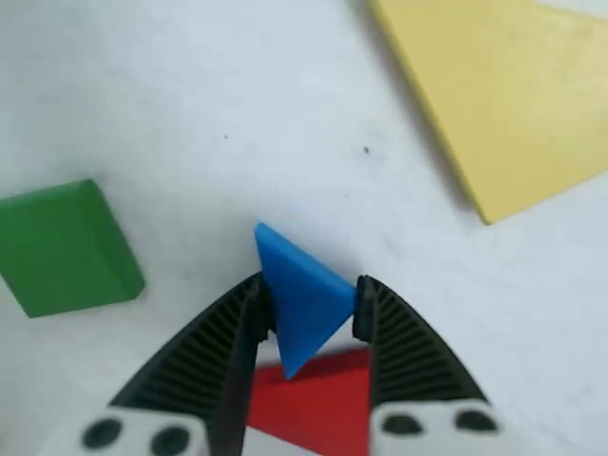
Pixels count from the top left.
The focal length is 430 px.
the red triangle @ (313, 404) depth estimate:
13.7 centimeters
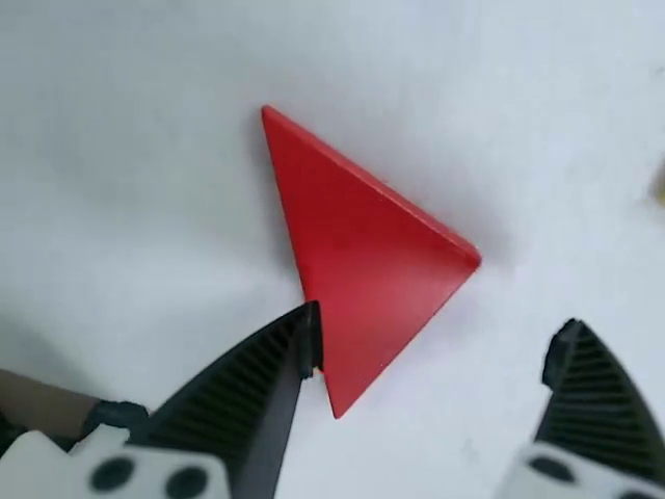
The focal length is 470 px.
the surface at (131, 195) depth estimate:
12.6 centimeters
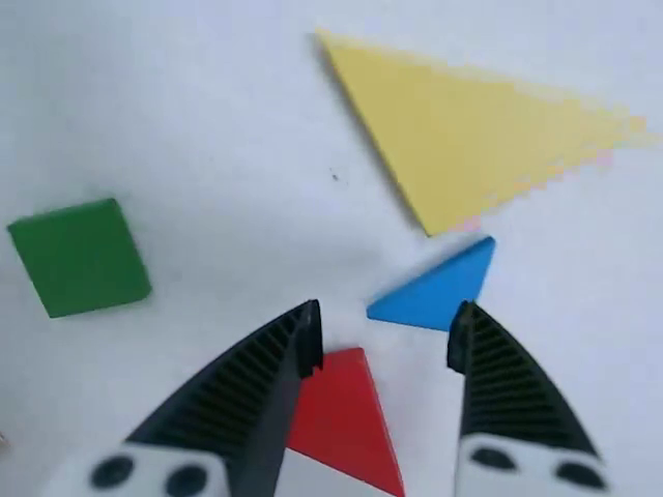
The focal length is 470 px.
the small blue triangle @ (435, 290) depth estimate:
15.3 centimeters
